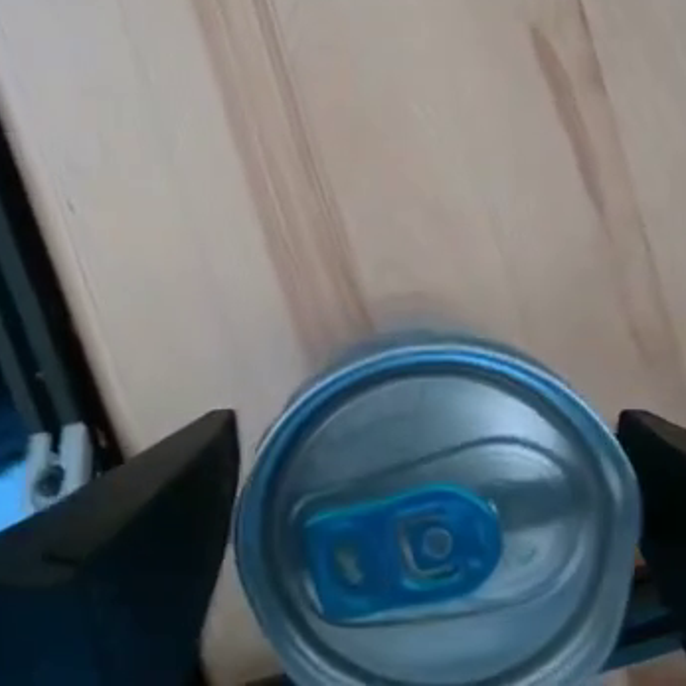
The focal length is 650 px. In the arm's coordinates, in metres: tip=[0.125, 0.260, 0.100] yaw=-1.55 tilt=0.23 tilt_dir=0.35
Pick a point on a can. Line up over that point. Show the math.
Can: pixel (441, 505)
Going straight down, the gripper lands at: (441, 440)
Offset right in the picture: about -0.001 m
Offset up in the picture: about 0.001 m
Picture right, in the arm's axes = (cos(yaw), sin(yaw)) = (cos(-1.55), sin(-1.55)) = (0.021, -1.000)
Picture up, in the arm's axes = (-sin(yaw), cos(yaw)) = (1.000, 0.021)
Move = offset right * picture right + offset up * picture up = -0.001 * (0.021, -1.000) + 0.001 * (1.000, 0.021) = (0.001, 0.001) m
New position = tip + move = (0.125, 0.260) + (0.001, 0.001) = (0.126, 0.261) m
Distance to move = sqrt(0.001^2 + 0.001^2) = 0.001 m
Lined up before the move (within 0.02 m)? 0.001 < 0.02, so yes
